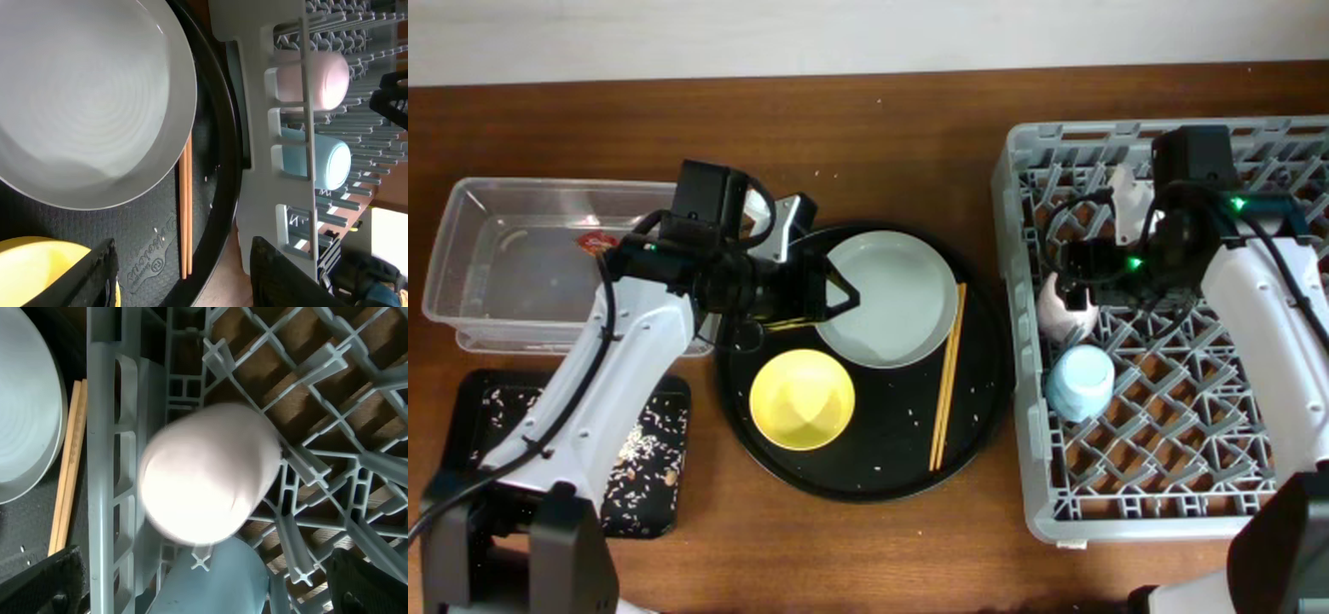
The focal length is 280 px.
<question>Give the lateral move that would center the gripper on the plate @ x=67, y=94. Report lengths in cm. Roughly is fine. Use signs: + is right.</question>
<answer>-9</answer>
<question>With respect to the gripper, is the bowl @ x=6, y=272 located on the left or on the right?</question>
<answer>left</answer>
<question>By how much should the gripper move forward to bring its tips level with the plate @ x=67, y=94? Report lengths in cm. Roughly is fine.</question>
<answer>14</answer>
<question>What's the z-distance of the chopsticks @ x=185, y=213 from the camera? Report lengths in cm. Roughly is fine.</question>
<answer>30</answer>
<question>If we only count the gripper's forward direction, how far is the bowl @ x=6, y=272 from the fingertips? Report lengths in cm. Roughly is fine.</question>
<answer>6</answer>
